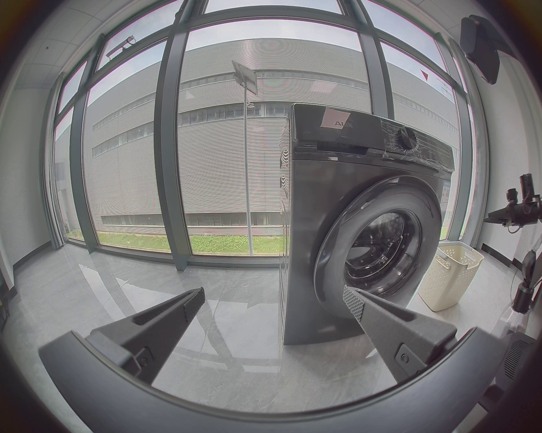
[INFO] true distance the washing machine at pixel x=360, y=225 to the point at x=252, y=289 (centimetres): 77.3
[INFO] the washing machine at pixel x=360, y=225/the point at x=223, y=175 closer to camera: washing machine at pixel x=360, y=225
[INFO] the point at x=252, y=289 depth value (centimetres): 86.0
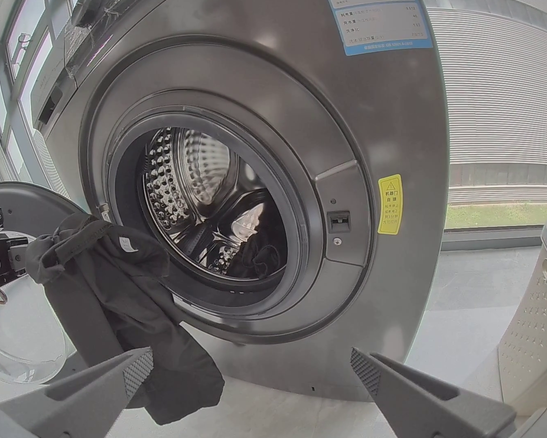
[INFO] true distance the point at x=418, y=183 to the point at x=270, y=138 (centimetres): 13.0
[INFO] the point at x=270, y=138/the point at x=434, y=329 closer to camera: point at x=270, y=138
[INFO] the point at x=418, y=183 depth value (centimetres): 15.9
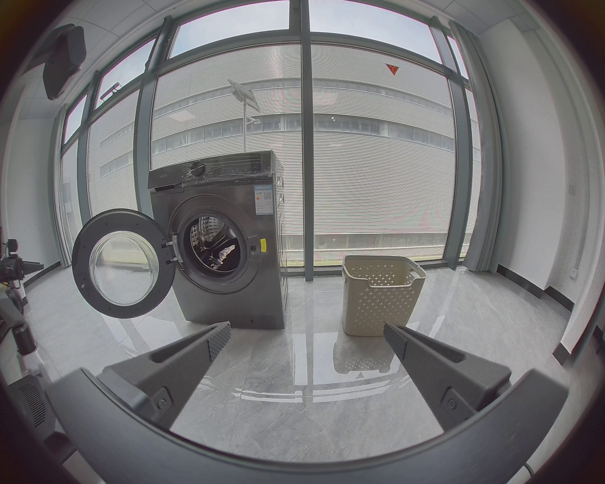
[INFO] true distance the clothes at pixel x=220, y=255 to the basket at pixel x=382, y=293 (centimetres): 72.3
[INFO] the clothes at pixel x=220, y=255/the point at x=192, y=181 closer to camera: point at x=192, y=181
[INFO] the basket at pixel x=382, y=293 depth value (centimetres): 63.7
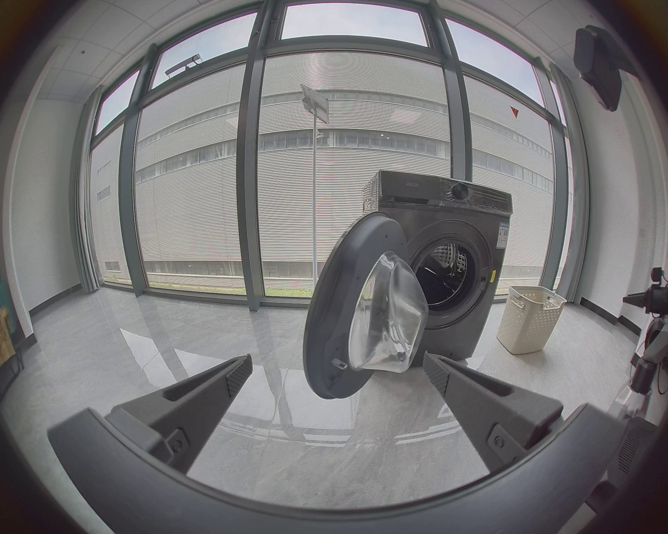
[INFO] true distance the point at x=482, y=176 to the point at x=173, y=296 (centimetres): 281.3
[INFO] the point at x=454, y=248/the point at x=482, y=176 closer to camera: point at x=454, y=248
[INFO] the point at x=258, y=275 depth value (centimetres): 128.5
